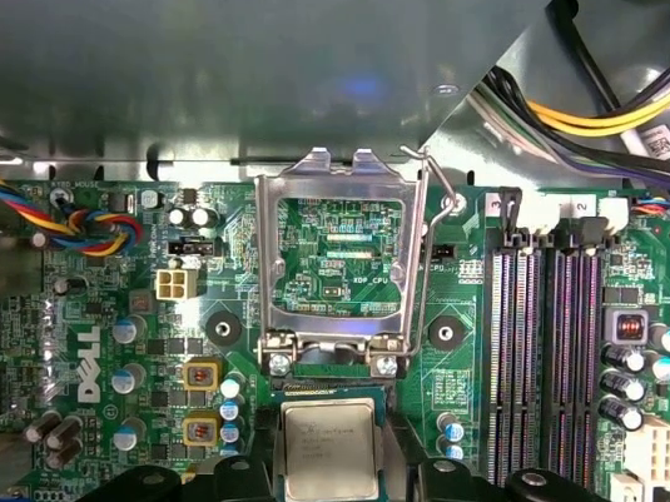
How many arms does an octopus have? An octopus has eight arms.
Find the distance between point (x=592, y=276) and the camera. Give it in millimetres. 164 mm from the camera.
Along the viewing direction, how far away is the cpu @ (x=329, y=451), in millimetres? The cpu @ (x=329, y=451) sits about 159 mm away.
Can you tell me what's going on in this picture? A gripper is at a processor chip over a green Dell circuit board inside a computer case, with an open metal bracket, memory slots and colourful wires around it.
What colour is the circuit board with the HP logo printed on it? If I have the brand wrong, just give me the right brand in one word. Dell
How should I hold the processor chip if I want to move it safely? Hold it gently by its edges and avoid touching the contacts on its underside.
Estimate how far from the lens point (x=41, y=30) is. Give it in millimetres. Roughly 75 mm from the viewpoint.
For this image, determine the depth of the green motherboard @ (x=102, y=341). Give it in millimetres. Roughly 165 mm from the viewpoint.
